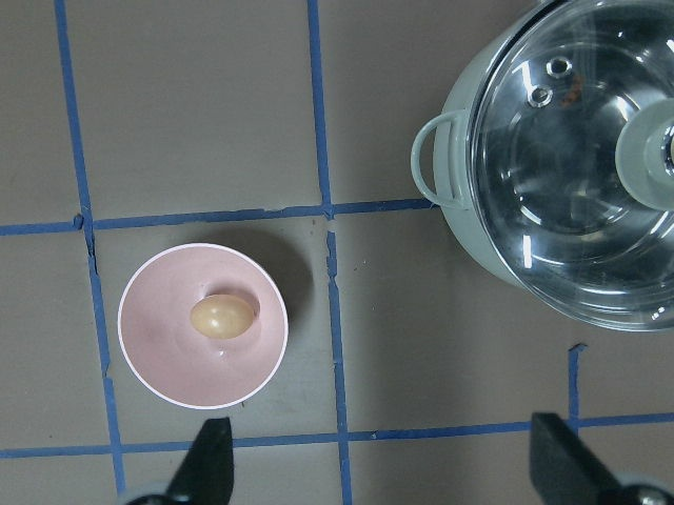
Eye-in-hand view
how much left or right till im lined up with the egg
The left-right offset of the egg with respect to the end effector is 12.4 centimetres to the left.
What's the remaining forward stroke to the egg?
Projected onto the approach axis, the distance from the fingertips to the egg comes to 28.9 centimetres.
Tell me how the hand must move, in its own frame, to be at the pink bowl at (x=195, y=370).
In the end effector's own frame, reaching the pink bowl at (x=195, y=370) takes a move of 15.4 centimetres to the left, 8.9 centimetres down and 30.1 centimetres forward.
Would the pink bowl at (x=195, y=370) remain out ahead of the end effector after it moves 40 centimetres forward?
No
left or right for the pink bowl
The pink bowl is positioned to the gripper's left.
